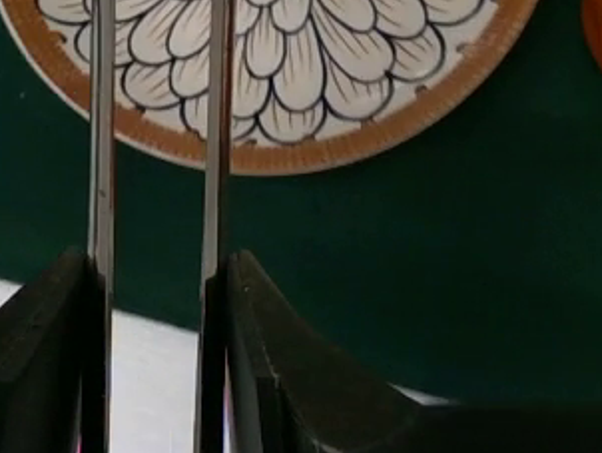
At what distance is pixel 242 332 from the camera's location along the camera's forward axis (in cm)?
10.5

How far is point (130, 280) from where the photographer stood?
301 mm

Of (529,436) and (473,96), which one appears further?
(473,96)

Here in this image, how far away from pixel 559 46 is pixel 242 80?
0.12m

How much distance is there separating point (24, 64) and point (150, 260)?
0.309 feet

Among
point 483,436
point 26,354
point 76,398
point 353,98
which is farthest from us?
point 353,98

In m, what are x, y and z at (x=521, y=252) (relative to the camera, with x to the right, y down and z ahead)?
(0.080, 0.009, 0.303)

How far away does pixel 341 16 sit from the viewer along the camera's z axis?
296 millimetres

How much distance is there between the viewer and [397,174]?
0.30 metres

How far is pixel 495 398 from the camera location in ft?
0.99

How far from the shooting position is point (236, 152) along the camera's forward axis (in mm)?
276

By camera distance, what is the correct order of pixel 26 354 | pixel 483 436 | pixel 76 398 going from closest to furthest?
pixel 483 436 → pixel 26 354 → pixel 76 398

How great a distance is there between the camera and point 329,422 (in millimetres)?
73

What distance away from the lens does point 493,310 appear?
0.30 metres

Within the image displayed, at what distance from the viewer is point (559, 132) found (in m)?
0.30

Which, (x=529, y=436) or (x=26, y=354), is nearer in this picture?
(x=529, y=436)

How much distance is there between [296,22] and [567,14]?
0.10 m

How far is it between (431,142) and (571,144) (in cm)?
5.0

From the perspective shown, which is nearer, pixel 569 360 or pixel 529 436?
pixel 529 436

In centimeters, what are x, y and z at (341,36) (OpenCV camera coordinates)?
(1.5, -7.1, 29.5)

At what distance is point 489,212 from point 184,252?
4.53 inches

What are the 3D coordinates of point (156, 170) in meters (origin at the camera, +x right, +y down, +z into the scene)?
(-0.057, -0.022, 0.301)

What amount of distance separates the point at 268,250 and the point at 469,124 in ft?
0.29
